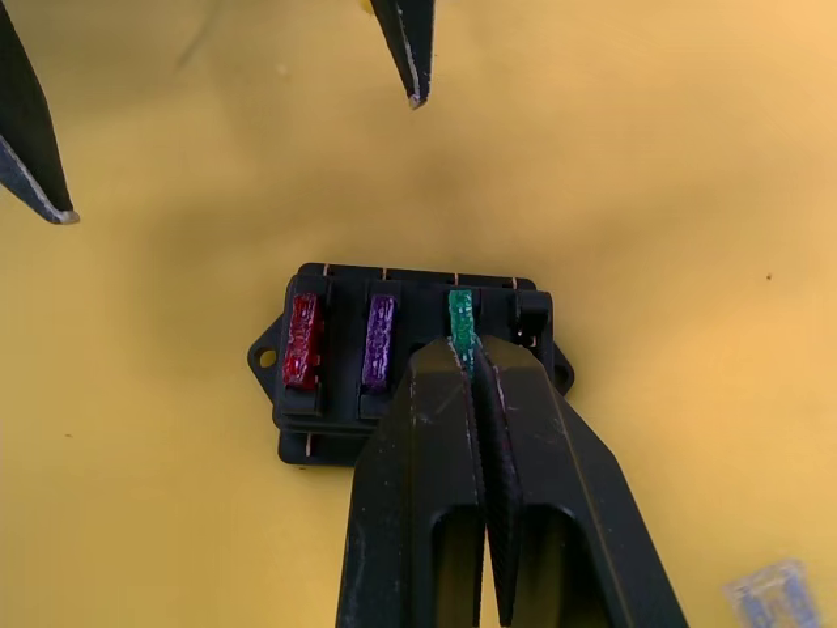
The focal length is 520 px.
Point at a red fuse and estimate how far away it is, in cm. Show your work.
Location: (304, 340)
Edge pixels: (299, 388), (308, 293)
Apparent size = sqrt((308 - 299)**2 + (388 - 293)**2) = 95 px
Real size ~ 2.2 cm
Distance = focal length * real size / apparent size = 520 * 2.2 / 95 = 12.0 cm
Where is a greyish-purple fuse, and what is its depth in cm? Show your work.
Location: (381, 340)
Edge pixels: (372, 391), (384, 294)
Apparent size = sqrt((384 - 372)**2 + (391 - 294)**2) = 98 px
Real size ~ 2.2 cm
Distance = focal length * real size / apparent size = 520 * 2.2 / 98 = 11.7 cm
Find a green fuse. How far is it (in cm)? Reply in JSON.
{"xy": [458, 318], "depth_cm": 10.7}
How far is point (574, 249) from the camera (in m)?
0.140
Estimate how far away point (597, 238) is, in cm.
14.1
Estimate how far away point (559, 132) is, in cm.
15.3
